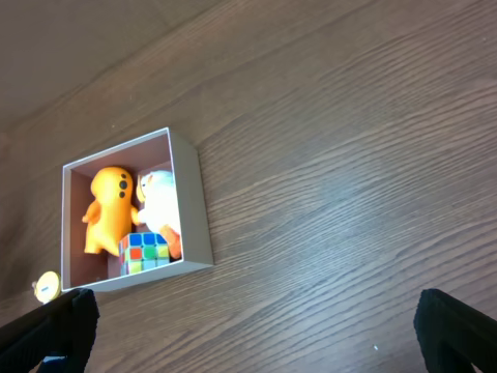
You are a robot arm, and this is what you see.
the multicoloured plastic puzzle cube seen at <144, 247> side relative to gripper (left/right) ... left
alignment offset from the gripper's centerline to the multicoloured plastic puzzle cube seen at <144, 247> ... left 5.9 in / down 8.0 in
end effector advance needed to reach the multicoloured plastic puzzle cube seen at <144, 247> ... 12.5 in
